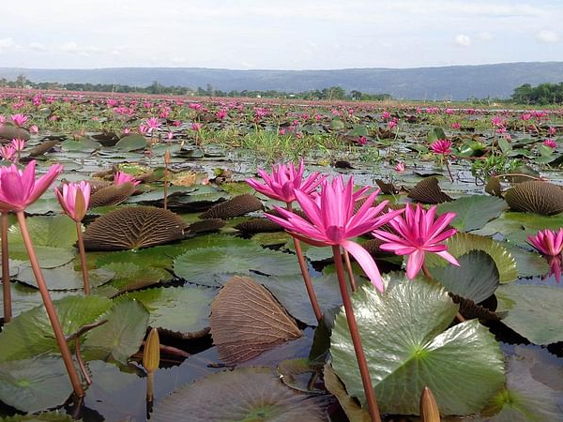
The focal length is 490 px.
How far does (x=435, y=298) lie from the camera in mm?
968

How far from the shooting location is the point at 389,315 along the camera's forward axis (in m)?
0.93

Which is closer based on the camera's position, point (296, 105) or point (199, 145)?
point (199, 145)

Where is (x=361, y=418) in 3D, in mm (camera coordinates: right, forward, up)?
(135, 821, -348)

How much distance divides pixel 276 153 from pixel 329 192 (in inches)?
183

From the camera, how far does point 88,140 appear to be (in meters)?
5.53

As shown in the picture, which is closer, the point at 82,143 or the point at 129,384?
the point at 129,384

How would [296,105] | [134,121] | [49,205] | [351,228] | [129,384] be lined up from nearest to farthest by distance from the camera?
[351,228] → [129,384] → [49,205] → [134,121] → [296,105]

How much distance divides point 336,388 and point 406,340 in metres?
0.16

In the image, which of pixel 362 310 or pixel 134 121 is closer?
pixel 362 310

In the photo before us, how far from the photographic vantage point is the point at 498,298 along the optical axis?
4.49 ft

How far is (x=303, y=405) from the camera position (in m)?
0.92

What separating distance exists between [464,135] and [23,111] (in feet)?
28.1

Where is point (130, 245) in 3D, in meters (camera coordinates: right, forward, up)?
(-0.58, 1.94, -0.13)

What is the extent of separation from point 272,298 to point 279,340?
10cm

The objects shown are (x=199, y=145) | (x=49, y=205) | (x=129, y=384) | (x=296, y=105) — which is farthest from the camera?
(x=296, y=105)

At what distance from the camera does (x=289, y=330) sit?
1.21 meters

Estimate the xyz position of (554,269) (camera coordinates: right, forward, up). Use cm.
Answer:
(102, 180, -22)

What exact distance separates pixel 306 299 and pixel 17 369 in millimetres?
704

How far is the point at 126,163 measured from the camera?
466cm

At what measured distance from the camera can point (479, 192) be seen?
3.41 m

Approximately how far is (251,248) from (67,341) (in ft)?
3.07

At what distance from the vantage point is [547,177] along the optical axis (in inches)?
165
